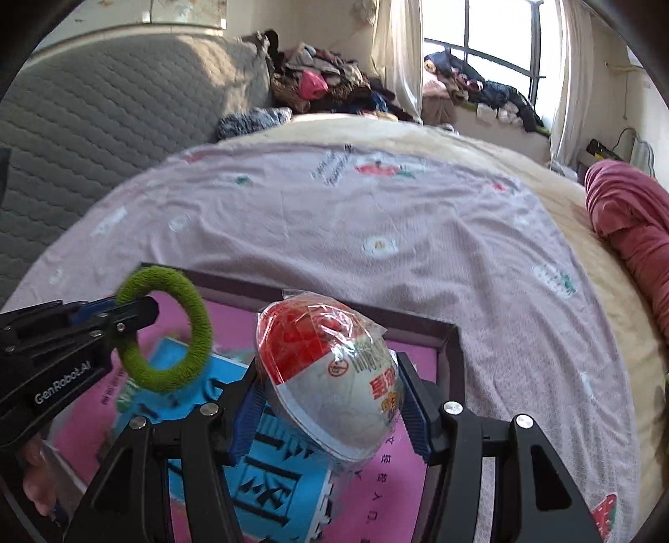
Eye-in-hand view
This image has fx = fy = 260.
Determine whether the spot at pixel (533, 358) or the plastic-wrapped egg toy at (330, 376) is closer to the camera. The plastic-wrapped egg toy at (330, 376)
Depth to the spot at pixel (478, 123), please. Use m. 1.680 metres
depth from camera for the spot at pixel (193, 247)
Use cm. 26.5 centimetres
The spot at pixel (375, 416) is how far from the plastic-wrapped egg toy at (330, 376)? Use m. 0.022 metres
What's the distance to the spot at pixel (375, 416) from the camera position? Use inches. 3.2 inches
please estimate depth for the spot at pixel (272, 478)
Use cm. 12.2 centimetres
